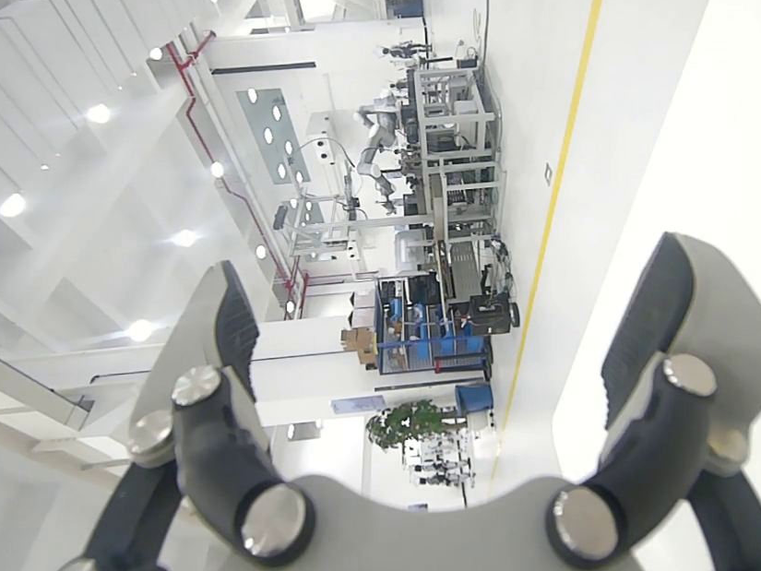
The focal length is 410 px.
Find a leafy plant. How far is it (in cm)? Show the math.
Pixel: (404, 426)
Edges: (371, 442), (438, 407)
Apparent size = √((438 - 371)² + (442 - 407)²) = 76 px
Physical size ≈ 111.0 cm
Depth = focal length · physical size / apparent size = 410 · 111.0 / 76 = 598.8 cm
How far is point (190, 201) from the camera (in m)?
5.59
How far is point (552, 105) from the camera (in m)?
2.68
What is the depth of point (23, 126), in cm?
293.0
